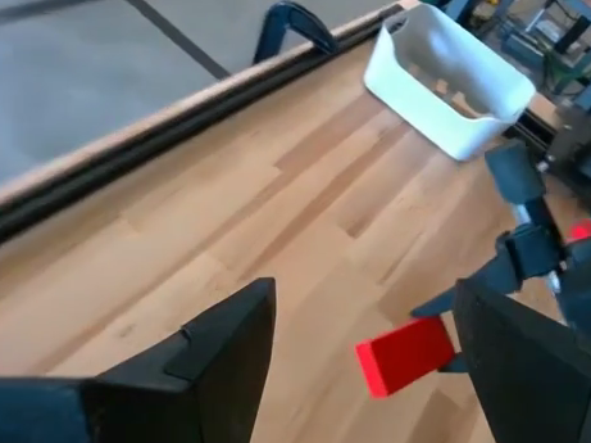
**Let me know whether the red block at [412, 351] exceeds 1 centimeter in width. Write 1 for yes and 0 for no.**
1

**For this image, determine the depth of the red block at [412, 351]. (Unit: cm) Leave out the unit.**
24.4

